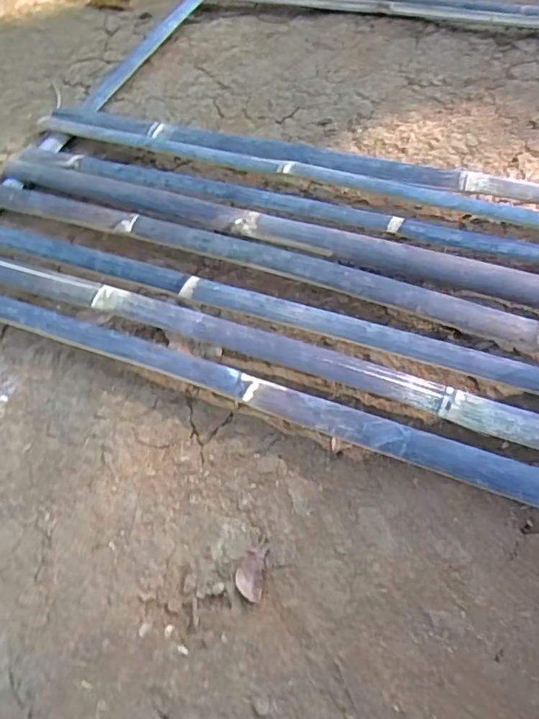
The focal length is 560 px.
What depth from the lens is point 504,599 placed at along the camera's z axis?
49.6 cm

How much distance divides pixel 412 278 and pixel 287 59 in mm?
585

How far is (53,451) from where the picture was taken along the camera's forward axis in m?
0.624

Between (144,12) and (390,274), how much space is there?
0.967 metres

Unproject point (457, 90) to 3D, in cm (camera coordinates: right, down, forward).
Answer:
(31.2, -44.4, 84.9)

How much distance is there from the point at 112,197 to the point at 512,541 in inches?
25.53

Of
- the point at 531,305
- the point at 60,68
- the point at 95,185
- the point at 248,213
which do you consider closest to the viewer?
the point at 531,305

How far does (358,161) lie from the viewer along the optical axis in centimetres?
73.1

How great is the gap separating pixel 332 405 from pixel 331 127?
50.4 cm

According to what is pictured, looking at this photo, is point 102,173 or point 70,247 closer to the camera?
point 70,247

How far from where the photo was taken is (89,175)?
2.667 ft

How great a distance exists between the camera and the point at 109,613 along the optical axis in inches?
20.93

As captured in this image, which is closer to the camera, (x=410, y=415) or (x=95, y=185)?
(x=410, y=415)

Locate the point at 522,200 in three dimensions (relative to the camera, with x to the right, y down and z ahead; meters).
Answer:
(0.321, -0.201, 0.670)

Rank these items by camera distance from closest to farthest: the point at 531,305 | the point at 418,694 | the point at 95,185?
the point at 418,694
the point at 531,305
the point at 95,185

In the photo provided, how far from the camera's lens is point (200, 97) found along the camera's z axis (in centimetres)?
93.7

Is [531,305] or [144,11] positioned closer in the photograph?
[531,305]

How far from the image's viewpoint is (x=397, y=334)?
58.6 cm

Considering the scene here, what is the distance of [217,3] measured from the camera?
1110mm

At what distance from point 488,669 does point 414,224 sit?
1.457 feet

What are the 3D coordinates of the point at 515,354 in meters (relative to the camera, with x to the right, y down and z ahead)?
(0.263, -0.008, 0.591)

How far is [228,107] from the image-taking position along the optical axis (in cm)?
92.4

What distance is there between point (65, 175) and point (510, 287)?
652mm
